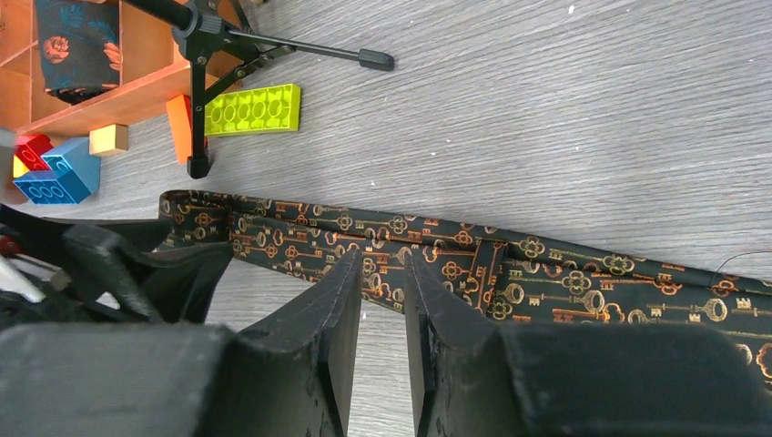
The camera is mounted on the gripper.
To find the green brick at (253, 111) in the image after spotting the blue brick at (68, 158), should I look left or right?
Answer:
Right
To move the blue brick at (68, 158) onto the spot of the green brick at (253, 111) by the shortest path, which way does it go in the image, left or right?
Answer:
Right
